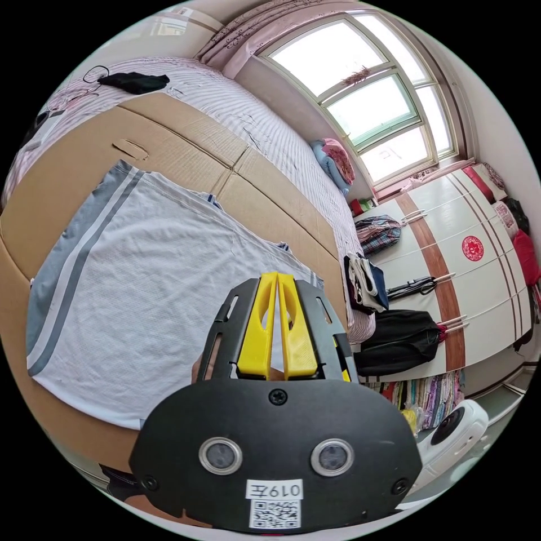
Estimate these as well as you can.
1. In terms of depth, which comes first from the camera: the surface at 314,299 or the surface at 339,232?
Closer: the surface at 314,299
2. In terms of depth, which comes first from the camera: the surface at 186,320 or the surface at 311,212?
Closer: the surface at 186,320
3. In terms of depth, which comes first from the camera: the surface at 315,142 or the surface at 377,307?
Closer: the surface at 377,307
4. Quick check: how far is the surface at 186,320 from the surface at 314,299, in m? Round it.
Approximately 0.21 metres.
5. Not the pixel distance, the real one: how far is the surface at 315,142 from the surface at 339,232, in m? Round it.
1.47 metres or so.
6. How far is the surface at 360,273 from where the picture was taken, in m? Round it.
Roughly 0.79 metres.
